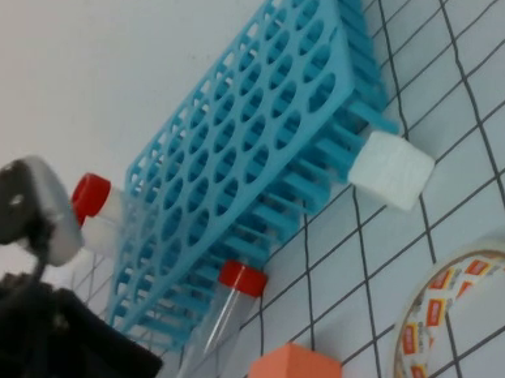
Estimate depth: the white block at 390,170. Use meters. That's 0.381 meters.
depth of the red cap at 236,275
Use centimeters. 45.9 centimeters from the camera.
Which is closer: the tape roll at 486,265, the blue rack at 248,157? The tape roll is closer.
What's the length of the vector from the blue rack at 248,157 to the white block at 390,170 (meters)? The distance is about 0.105 meters.
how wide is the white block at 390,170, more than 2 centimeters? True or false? true
